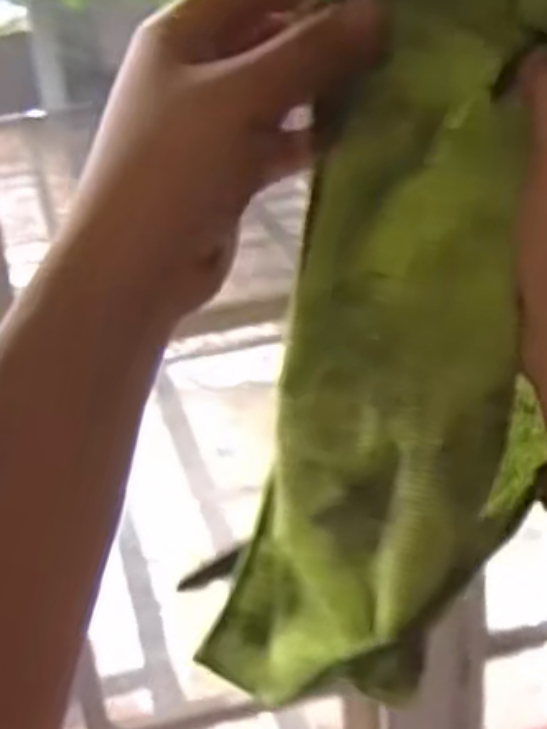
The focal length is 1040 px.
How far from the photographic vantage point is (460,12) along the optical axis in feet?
1.035

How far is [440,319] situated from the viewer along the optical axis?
326 mm

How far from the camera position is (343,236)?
33.7 centimetres

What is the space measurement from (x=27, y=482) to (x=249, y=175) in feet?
0.362

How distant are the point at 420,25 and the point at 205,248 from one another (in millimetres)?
95

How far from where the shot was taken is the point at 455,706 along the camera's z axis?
655 millimetres

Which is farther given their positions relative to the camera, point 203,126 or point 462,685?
point 462,685

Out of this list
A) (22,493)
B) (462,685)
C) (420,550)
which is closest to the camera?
(22,493)

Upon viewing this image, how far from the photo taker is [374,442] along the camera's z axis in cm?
33.0

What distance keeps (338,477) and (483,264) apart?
82mm

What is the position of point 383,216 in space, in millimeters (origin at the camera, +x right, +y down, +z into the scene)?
(35, -47, 338)

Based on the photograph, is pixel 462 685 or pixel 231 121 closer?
pixel 231 121

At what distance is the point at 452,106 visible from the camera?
0.329 m

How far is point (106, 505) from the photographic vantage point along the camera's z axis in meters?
0.311

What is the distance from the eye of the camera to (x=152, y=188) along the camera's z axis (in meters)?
0.288

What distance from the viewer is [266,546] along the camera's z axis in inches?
15.27

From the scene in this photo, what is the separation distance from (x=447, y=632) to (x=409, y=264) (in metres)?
0.357

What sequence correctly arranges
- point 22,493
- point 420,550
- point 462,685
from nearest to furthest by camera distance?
point 22,493 → point 420,550 → point 462,685

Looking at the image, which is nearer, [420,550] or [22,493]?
[22,493]

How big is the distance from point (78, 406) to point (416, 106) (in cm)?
14.1

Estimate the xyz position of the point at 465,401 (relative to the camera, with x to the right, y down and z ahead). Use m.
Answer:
(0.058, 0.011, 0.314)

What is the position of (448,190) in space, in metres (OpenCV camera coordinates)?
(0.055, -0.055, 0.332)

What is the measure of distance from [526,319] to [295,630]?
143 mm
